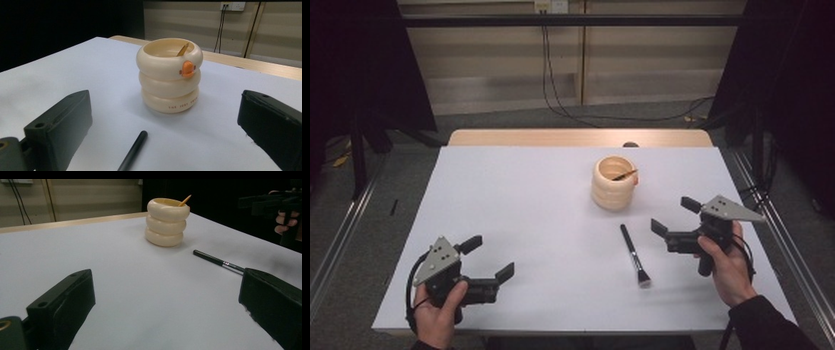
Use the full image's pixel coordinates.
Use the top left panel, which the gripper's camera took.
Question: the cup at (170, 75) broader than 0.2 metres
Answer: No

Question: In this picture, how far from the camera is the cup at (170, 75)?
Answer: About 20.6 centimetres from the camera.

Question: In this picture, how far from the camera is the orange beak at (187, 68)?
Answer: Roughly 20.3 centimetres from the viewpoint.

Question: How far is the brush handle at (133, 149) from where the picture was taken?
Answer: I'd estimate 19.7 centimetres.

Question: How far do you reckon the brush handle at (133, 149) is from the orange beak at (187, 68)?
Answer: Somewhere around 12.6 centimetres.

